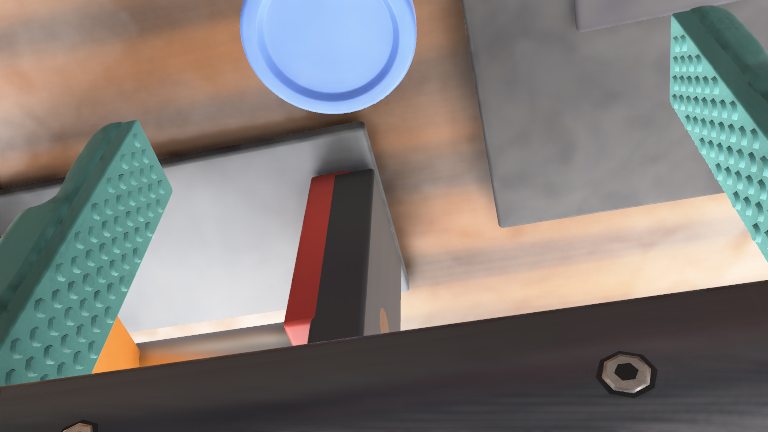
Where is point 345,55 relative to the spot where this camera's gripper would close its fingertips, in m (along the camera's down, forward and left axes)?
(-0.026, 0.064, 0.015)

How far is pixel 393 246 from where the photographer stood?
0.34m

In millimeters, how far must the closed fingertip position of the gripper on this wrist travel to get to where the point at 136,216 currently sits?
59

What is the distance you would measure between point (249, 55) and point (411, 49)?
0.05 m

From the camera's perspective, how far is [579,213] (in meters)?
0.32

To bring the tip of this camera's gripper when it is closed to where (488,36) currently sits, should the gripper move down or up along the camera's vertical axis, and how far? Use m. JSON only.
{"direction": "up", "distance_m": 0.045}

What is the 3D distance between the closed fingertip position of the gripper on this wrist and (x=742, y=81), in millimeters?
66

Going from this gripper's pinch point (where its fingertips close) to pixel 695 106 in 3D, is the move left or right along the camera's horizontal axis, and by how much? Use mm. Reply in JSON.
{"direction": "right", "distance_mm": 53}

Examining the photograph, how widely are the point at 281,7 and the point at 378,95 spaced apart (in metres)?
0.04

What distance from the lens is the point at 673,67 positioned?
5.43 inches

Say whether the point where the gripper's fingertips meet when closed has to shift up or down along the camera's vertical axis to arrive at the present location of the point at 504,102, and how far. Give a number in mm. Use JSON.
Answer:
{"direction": "up", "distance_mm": 23}

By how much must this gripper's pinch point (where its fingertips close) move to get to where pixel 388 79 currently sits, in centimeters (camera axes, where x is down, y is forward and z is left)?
(-1.9, 6.6, 0.2)

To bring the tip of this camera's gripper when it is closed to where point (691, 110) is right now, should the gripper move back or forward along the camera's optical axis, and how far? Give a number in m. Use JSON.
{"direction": "back", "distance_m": 0.018}

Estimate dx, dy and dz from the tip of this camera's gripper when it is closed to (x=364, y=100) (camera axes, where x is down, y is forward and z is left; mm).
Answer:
(-14, 71, 9)

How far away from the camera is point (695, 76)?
0.13m

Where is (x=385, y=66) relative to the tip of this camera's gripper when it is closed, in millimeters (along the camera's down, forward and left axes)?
(-23, 65, 3)

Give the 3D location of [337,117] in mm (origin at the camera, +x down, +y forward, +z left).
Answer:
(-43, 312, 20)

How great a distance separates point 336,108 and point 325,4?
1.30 inches

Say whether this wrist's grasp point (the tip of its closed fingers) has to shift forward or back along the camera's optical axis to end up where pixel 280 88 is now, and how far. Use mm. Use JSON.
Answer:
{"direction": "forward", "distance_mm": 69}

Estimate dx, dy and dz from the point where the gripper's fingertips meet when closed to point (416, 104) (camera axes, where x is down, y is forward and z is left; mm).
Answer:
(-26, 156, -11)
